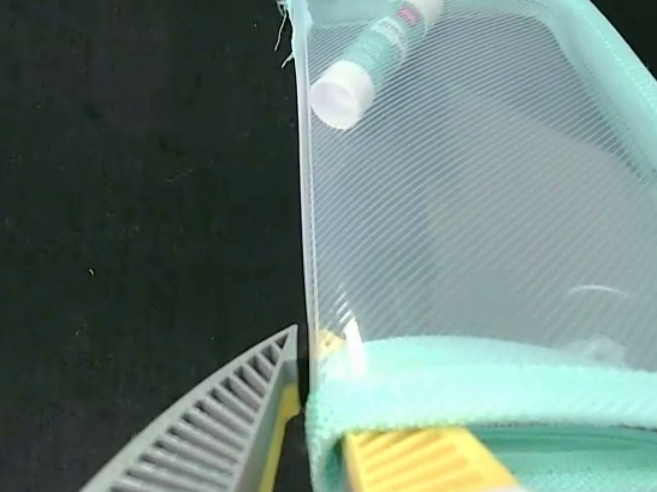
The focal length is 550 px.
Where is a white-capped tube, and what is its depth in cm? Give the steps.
Position in the image: (372, 49)
Edge pixels: (360, 34), (398, 68)
Apparent span = √((398 − 360)² + (68 − 34)²) = 51 px
Real span ≈ 1.8 cm
Distance from the camera = focal length × real span / apparent span = 550 × 1.8 / 51 = 19.4 cm
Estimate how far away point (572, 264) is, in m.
0.172
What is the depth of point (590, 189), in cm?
18.6
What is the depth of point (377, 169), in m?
0.183
